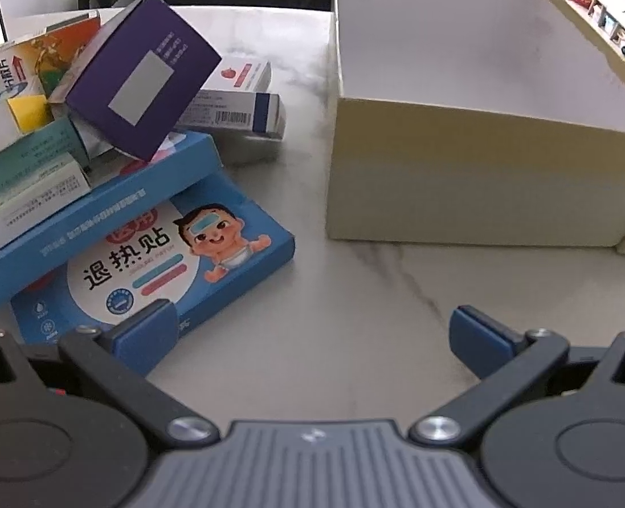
From the camera's point of view, which is nearer: the surface at (133, 404) or the surface at (218, 232)?
The surface at (133, 404)
I want the one farther from the camera, the surface at (195, 385) or the surface at (243, 137).
The surface at (243, 137)
At what distance from the camera does the surface at (524, 365) appear? Round it.
8 centimeters
What depth would a depth sensor at the camera report for the surface at (297, 318)? Round it.
25 centimeters
